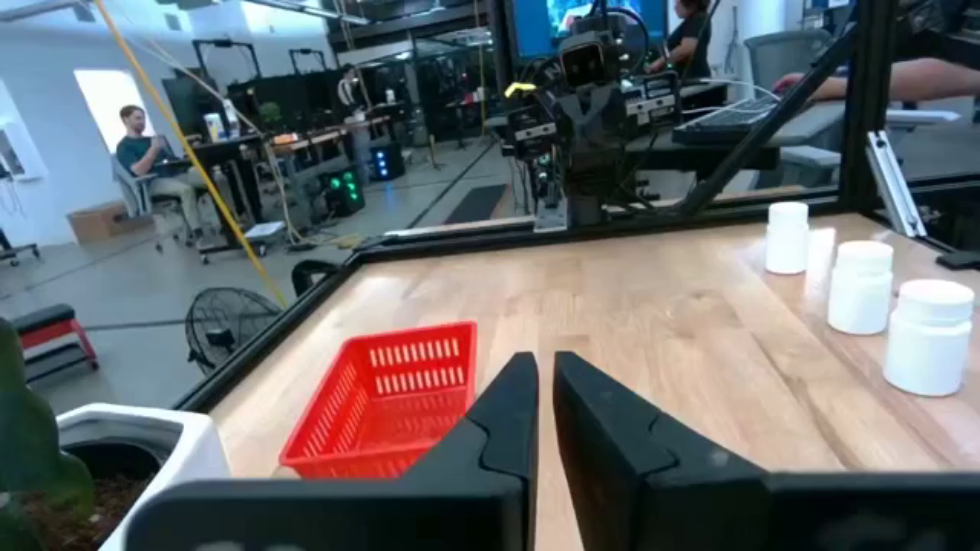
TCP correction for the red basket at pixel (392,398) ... 9.5 centimetres left; 17.6 centimetres down
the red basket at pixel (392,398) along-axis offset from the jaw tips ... 25.6 centimetres
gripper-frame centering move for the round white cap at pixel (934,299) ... 26.5 centimetres right; 6.0 centimetres down
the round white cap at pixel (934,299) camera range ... 30.7 centimetres
